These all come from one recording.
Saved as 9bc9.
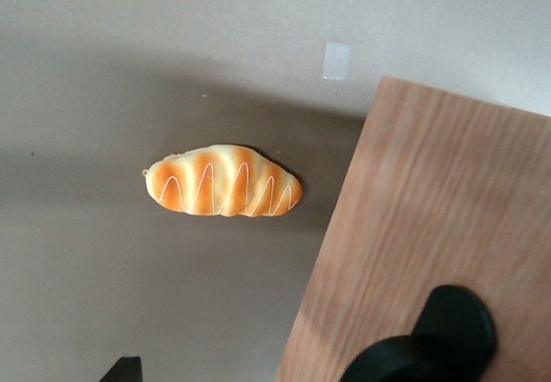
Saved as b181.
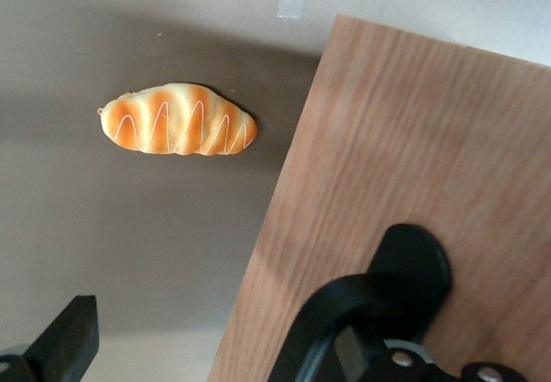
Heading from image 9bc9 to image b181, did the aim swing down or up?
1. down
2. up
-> 1
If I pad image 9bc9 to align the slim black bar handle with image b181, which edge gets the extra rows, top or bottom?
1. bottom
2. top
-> 1
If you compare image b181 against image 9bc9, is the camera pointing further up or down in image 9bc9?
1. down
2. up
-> 2
